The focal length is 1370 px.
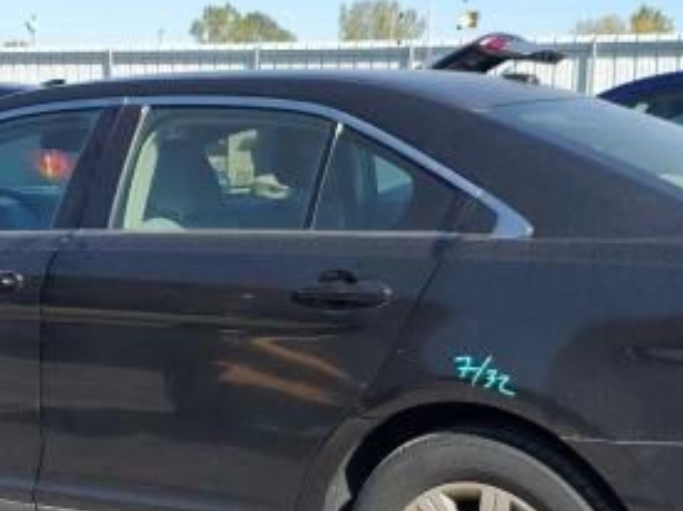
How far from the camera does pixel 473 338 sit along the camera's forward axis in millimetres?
3336

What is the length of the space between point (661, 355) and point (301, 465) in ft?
3.36

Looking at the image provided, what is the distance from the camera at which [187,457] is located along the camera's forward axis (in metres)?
3.82

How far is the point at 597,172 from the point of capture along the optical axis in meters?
3.43

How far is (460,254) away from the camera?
3446 millimetres

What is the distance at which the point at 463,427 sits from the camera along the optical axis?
11.2ft

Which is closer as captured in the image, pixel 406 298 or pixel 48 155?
pixel 406 298

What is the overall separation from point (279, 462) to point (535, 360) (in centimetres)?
81

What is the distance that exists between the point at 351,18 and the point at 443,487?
182 ft

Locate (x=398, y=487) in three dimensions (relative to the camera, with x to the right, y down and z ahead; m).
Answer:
(0.14, 0.59, 3.44)

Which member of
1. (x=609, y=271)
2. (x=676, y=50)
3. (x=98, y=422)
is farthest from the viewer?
(x=676, y=50)

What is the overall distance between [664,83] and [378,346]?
15.4 feet

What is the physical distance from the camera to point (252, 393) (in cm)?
367

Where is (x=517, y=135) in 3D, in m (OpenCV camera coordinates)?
(0.46, -0.31, 3.57)

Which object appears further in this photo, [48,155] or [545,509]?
[48,155]

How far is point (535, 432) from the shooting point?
10.9 ft

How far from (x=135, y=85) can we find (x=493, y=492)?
5.74 feet

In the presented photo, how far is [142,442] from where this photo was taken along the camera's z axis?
390 cm

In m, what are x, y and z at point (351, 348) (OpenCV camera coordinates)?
(0.03, 0.24, 3.52)

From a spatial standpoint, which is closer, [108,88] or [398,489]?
[398,489]

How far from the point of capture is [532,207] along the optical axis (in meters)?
3.43

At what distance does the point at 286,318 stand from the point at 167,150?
78 cm

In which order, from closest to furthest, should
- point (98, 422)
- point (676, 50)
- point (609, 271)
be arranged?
point (609, 271)
point (98, 422)
point (676, 50)
